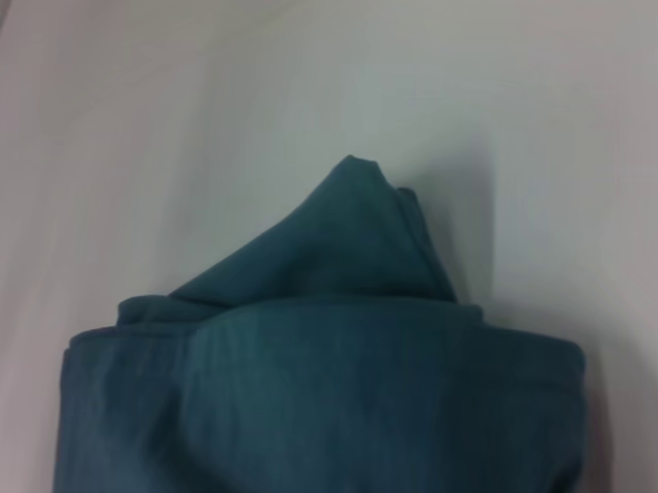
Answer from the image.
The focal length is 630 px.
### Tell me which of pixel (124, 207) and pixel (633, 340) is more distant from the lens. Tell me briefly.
My answer is pixel (124, 207).

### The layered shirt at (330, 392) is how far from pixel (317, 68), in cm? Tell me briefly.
Roughly 24cm.

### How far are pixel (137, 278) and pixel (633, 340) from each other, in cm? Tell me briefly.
Best guess: 32cm.

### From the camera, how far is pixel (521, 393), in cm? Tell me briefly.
Depth: 21cm.

